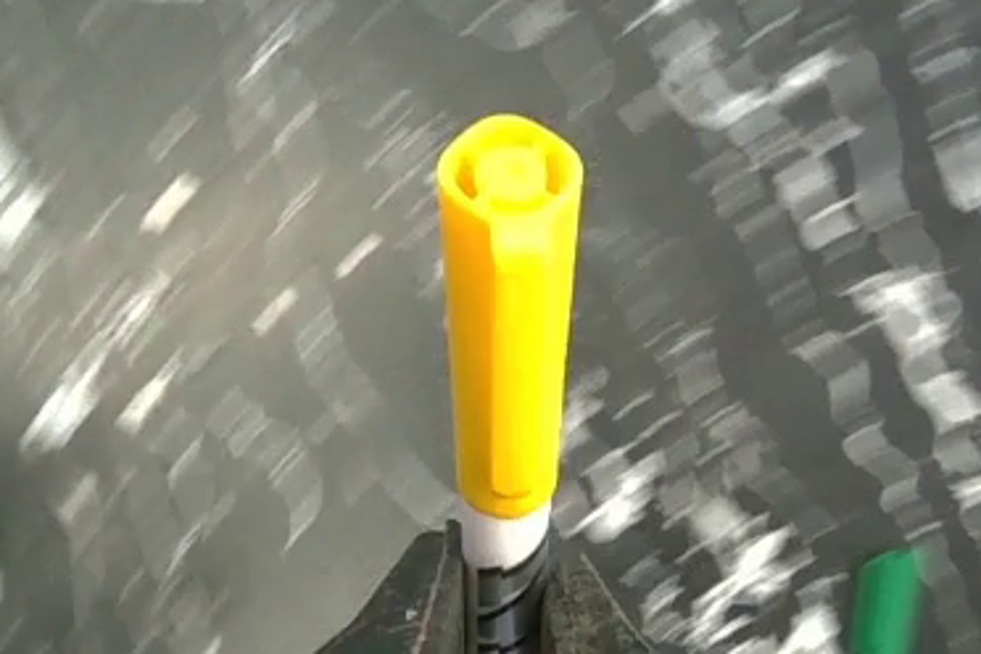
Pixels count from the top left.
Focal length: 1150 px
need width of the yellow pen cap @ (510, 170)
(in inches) Close to 0.4 in.
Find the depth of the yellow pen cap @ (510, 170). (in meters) Close to 0.098 m.
